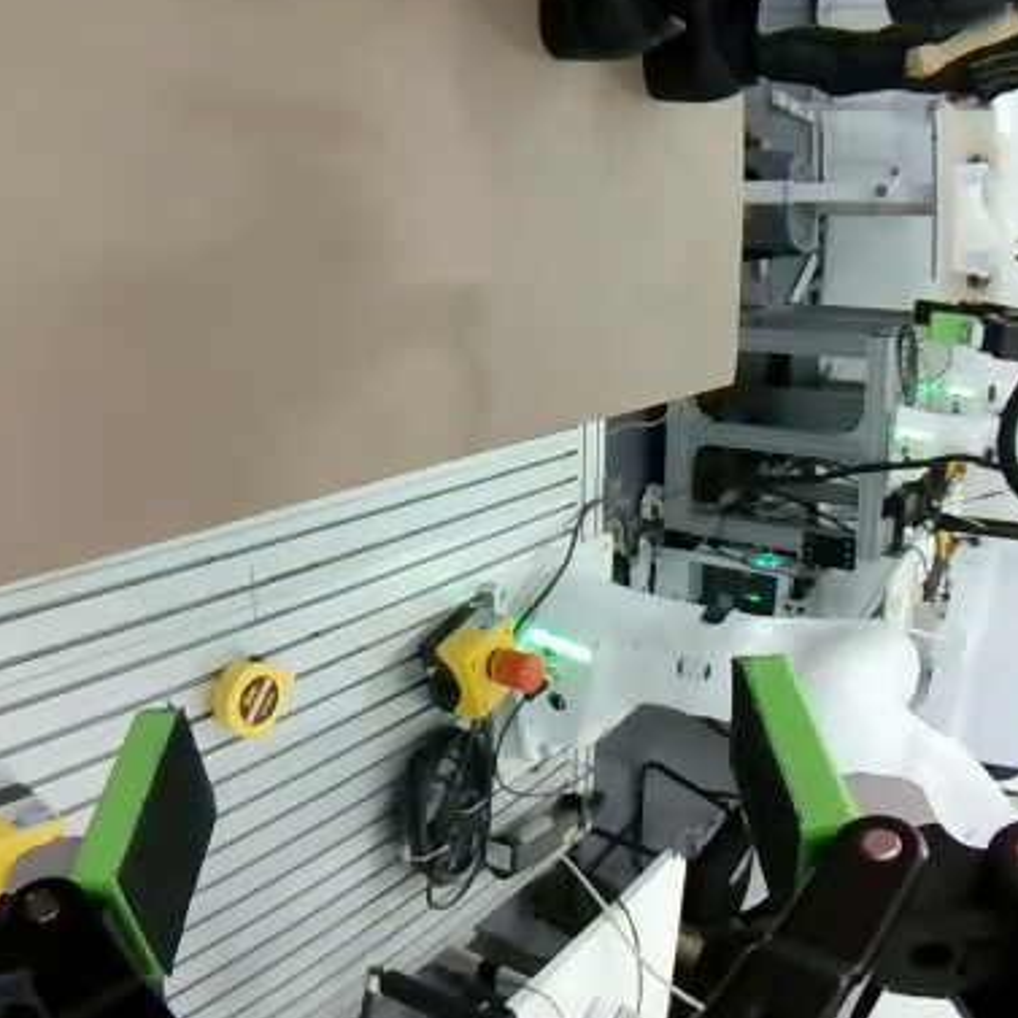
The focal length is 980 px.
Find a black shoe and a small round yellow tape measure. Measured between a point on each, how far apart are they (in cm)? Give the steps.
Black shoe: at (600, 6), depth ≈ 67.0 cm
Small round yellow tape measure: at (252, 689), depth ≈ 72.8 cm
Offset across the image ≈ 57.3 cm
Depth offset = 72.8 − 67.0 = 5.8 cm
Straight-line distance = √(offset across the image² + depth offset²) = √(57.3² + 5.8²) = 57.6 cm
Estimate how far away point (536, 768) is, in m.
1.10
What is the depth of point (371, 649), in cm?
85.8
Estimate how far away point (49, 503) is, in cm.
44.2
